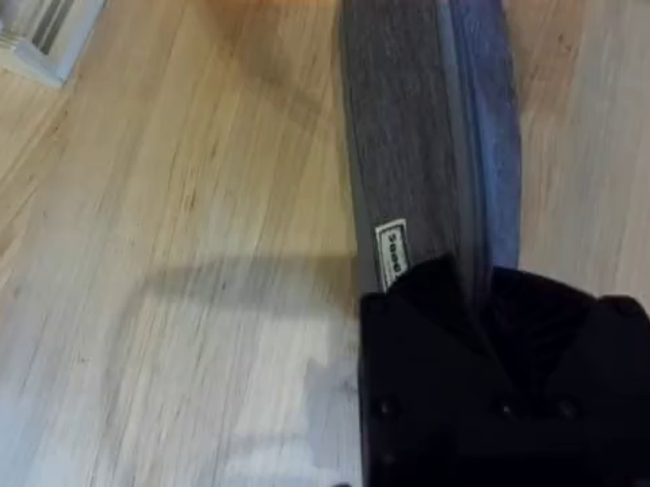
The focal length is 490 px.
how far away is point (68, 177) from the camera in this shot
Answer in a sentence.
Point (68, 177) lies at roughly 28.1cm from the camera.
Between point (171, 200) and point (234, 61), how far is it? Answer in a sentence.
Measured point to point, point (234, 61) and point (171, 200) are 8.9cm apart.
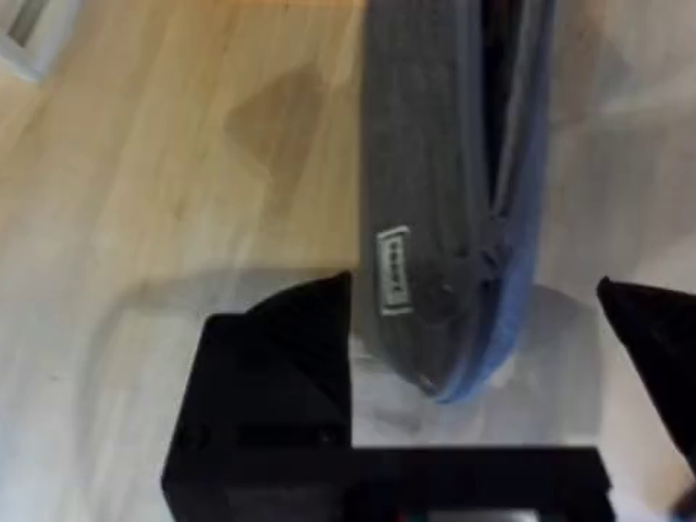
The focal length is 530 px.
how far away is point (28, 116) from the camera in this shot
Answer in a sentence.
Point (28, 116) lies at roughly 27.7cm from the camera.
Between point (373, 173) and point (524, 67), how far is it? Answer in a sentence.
Measured point to point, point (524, 67) and point (373, 173) are 8.2cm apart.
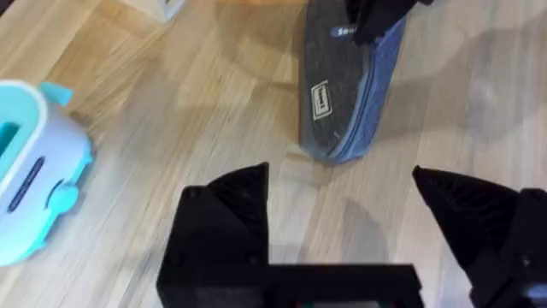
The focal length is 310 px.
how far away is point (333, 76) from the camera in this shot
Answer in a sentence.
Point (333, 76) lies at roughly 28.9cm from the camera.
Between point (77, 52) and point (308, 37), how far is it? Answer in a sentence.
Measured point to point, point (308, 37) and point (77, 52) are 26.1cm apart.
